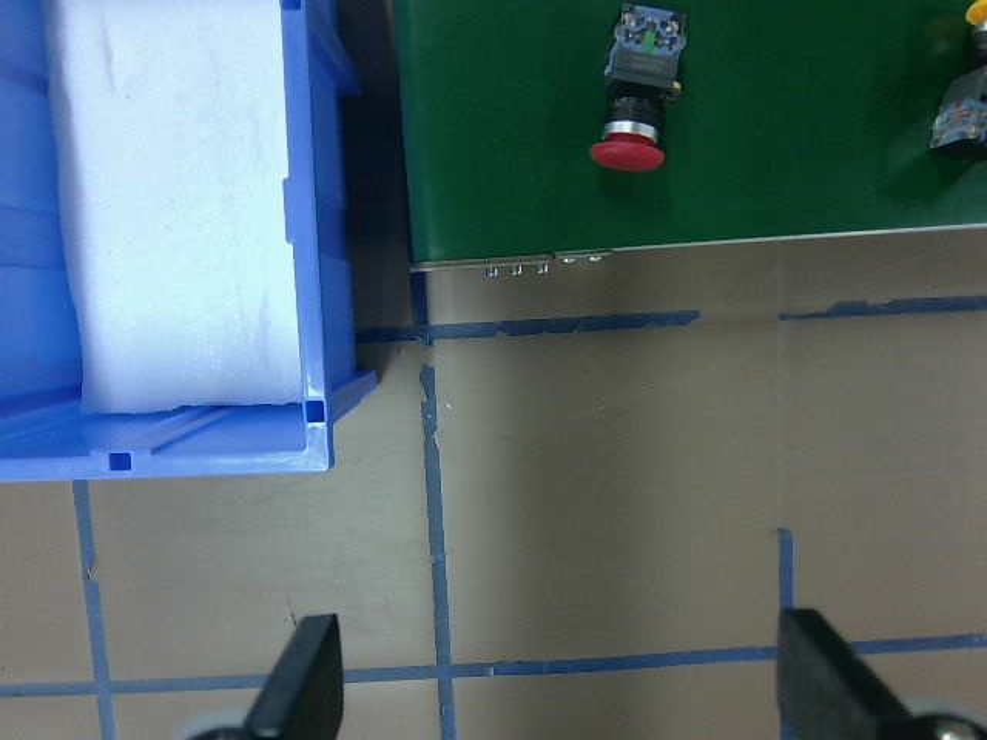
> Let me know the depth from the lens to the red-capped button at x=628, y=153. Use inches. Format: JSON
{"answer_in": 15.2}
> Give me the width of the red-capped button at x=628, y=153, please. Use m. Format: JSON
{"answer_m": 0.021}
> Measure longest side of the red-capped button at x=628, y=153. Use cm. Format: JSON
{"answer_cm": 3.9}
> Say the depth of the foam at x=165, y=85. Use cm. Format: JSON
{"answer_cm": 43.2}
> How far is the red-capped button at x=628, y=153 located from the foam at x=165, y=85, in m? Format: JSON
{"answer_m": 0.279}
